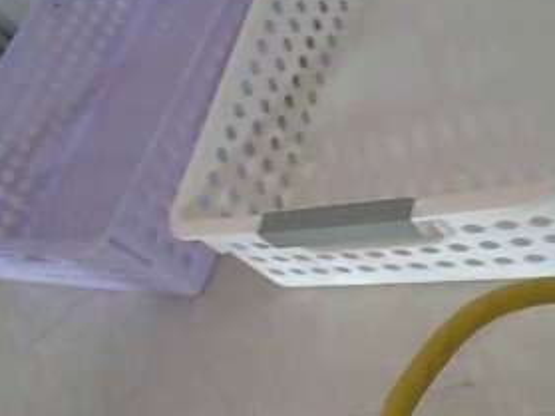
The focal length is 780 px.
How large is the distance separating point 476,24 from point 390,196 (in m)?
0.119

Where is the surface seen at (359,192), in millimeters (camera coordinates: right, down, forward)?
(47, -9, 445)

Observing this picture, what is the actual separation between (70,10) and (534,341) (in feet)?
1.684

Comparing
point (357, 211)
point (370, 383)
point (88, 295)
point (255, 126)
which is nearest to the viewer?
point (357, 211)

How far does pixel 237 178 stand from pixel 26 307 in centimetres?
25.7

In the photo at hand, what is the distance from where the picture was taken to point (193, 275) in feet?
1.573

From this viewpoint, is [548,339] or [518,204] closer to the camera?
[518,204]

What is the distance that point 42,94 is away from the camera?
67.7cm

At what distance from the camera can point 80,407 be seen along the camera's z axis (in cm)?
50.3

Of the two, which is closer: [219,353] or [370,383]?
[370,383]

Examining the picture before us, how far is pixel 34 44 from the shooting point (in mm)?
673

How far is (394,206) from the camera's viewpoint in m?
0.309

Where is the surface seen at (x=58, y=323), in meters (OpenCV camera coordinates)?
(-0.153, 0.083, 0.568)

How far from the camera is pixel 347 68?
0.508 metres

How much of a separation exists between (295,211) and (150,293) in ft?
0.674

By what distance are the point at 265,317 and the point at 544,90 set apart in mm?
195

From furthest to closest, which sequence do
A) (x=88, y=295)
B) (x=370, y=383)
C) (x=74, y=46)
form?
1. (x=74, y=46)
2. (x=88, y=295)
3. (x=370, y=383)

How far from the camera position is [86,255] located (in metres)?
0.449

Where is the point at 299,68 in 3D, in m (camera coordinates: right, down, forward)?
(0.014, -0.082, 0.480)

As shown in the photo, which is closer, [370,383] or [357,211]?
[357,211]

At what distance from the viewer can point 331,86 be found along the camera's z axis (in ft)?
1.640

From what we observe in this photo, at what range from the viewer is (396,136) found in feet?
1.482

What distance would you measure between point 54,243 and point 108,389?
3.88 inches
